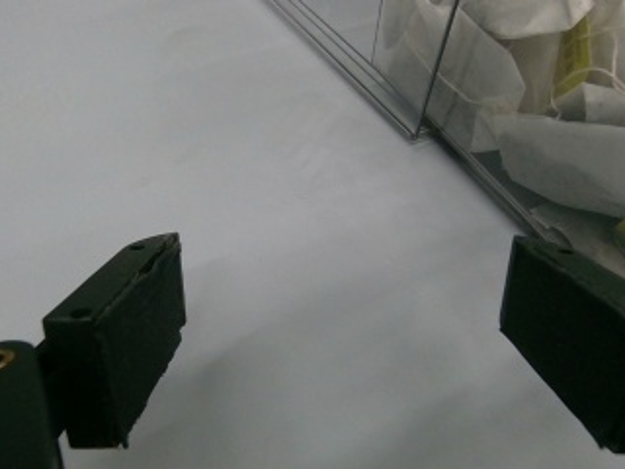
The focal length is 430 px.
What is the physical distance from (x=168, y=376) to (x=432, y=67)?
0.128 meters

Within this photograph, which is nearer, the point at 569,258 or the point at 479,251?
the point at 569,258

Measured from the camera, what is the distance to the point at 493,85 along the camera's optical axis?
0.430ft

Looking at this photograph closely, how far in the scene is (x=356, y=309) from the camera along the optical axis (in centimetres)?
12.4

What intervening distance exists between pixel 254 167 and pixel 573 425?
123mm

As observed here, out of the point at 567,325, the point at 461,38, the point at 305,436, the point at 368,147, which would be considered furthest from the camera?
the point at 368,147

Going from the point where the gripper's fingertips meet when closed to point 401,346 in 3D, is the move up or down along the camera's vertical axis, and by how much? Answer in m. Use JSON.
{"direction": "down", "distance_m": 0.023}

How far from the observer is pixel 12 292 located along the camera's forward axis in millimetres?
122

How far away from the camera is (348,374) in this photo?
0.370ft

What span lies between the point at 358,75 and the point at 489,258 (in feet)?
0.331

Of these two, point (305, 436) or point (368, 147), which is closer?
point (305, 436)

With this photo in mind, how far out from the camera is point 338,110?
176 millimetres

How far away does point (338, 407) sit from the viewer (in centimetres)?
10.8

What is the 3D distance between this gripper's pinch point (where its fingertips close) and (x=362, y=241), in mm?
27

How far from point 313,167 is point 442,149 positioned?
0.051m

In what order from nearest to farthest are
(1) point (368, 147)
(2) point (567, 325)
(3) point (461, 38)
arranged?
(2) point (567, 325) → (3) point (461, 38) → (1) point (368, 147)

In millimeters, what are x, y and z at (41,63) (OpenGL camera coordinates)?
(-122, 77, -187)

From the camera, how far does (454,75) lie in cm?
14.3

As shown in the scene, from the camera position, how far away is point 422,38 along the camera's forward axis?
0.142m

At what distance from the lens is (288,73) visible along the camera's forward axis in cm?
19.0

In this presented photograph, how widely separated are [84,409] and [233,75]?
15.8cm

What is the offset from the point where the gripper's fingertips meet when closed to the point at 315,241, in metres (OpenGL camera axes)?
(-0.006, 0.005, -0.023)

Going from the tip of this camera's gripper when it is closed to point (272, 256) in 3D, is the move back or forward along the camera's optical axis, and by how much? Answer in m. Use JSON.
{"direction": "forward", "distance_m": 0.019}

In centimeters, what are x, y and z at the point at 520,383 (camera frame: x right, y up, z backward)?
(5.5, -4.0, -11.3)

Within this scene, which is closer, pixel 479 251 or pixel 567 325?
pixel 567 325

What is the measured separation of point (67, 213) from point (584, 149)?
0.156 metres

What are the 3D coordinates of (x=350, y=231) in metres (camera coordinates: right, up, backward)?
(0.012, 0.001, -0.140)
